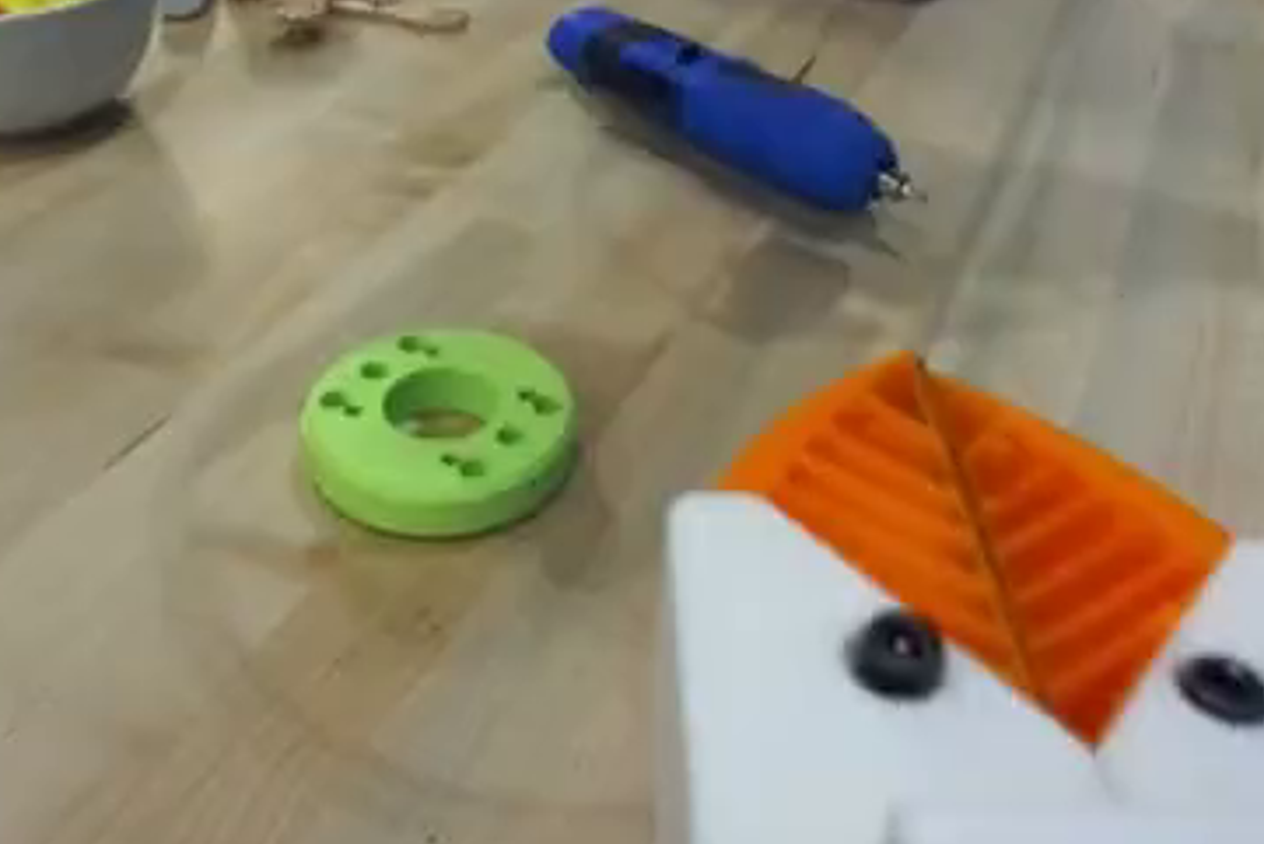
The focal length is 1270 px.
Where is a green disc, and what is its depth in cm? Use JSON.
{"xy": [435, 418], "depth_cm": 43.5}
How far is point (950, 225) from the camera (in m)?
0.560
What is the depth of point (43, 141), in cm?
59.3
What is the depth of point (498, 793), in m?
0.323
